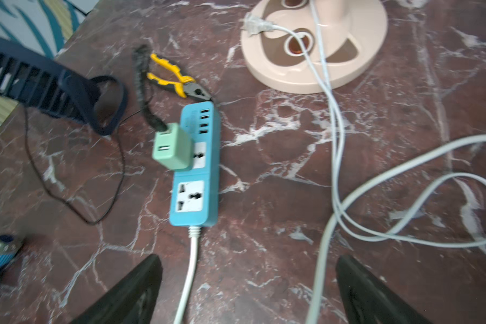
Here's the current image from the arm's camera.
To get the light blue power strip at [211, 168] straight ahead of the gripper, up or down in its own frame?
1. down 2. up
1. down
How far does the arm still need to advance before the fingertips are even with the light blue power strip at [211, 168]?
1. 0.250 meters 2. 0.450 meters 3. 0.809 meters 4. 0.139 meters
4. 0.139 meters
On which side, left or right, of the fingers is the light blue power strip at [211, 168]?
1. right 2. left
2. left
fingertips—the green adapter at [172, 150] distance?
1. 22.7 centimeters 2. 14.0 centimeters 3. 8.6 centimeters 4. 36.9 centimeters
2. 14.0 centimeters
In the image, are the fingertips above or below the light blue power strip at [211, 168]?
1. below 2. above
1. below
